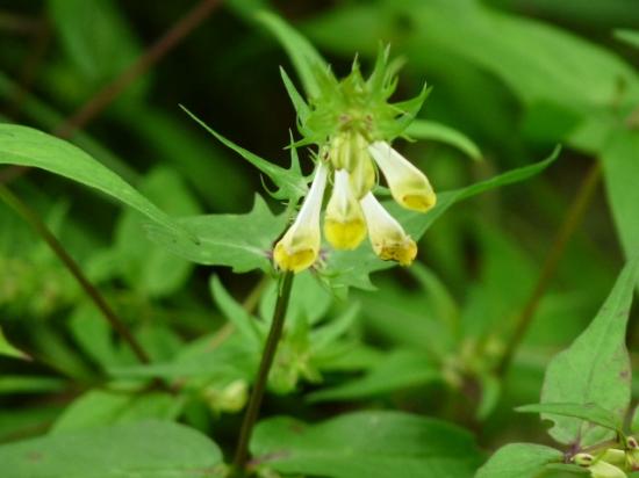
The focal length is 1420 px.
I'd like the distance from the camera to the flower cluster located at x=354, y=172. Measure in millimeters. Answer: That's 173 millimeters.
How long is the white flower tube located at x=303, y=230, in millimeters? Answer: My estimate is 13 millimeters.
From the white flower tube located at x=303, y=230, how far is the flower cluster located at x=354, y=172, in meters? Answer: I get 0.010 meters.
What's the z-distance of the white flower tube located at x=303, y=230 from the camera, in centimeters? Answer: I'd say 17.6 centimeters.
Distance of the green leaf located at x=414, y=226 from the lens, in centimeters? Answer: Maybe 20.2 centimeters.
